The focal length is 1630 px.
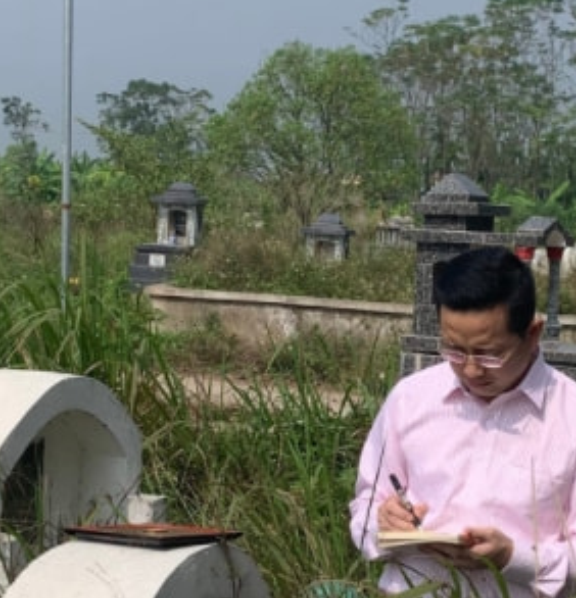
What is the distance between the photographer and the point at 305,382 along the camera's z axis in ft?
16.6

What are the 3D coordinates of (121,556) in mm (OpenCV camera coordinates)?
(-258, 399, 2530)

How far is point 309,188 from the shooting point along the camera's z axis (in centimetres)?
2229

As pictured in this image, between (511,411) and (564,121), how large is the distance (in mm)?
34565

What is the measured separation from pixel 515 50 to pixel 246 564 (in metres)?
35.7

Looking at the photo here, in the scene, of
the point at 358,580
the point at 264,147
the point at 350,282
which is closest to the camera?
the point at 358,580

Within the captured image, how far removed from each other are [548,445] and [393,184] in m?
22.5

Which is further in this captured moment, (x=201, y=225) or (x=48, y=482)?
(x=201, y=225)

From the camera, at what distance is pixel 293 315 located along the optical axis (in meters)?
14.0

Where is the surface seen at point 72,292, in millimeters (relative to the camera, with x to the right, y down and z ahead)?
(-682, -18, 5220)

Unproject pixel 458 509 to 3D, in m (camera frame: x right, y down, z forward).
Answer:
(0.30, 0.37, 2.89)

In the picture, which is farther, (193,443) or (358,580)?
(193,443)

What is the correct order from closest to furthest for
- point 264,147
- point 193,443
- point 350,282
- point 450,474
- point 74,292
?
point 450,474 < point 193,443 < point 74,292 < point 350,282 < point 264,147

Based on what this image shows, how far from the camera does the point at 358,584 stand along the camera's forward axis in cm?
308

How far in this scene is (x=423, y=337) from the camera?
31.1 feet

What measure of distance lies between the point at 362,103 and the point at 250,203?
210cm

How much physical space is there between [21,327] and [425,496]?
1.63 meters

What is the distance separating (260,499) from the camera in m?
4.29

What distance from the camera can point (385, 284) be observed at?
1478 centimetres

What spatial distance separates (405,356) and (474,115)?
91.1 ft

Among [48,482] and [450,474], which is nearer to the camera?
[450,474]

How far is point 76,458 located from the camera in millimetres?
3984

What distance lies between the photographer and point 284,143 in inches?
901
